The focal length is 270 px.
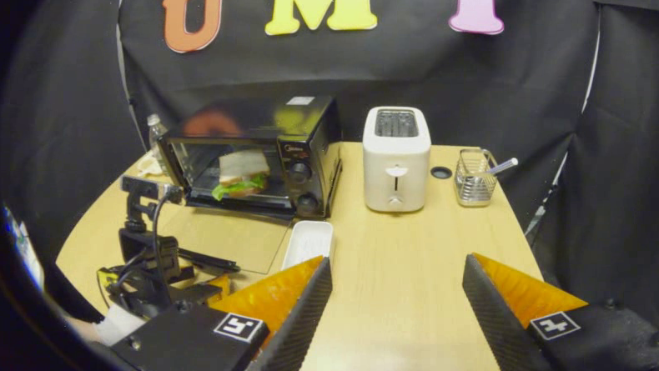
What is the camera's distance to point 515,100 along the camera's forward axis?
643 millimetres

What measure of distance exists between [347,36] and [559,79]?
27.65 inches

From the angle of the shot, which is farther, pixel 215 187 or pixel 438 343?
pixel 215 187

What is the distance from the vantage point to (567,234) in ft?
2.20

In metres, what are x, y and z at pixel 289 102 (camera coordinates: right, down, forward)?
(-0.095, -0.206, 0.571)

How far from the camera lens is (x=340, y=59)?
0.73 meters

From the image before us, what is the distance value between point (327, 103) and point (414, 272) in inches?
16.31

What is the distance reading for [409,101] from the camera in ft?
2.48

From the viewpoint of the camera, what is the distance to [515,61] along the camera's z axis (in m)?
0.57

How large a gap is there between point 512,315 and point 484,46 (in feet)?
2.65

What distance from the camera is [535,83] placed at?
583 millimetres

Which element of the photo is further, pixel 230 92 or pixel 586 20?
pixel 230 92

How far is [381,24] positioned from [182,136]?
2.063 feet

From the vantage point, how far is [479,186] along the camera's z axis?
0.48m

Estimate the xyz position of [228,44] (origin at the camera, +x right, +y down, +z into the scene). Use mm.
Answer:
(-389, -533, 769)

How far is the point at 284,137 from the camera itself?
1.420 ft

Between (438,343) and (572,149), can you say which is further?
(572,149)

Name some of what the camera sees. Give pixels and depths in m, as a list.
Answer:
- sandwich [240,173]: 0.570 m
- oven [300,142]: 0.426 m
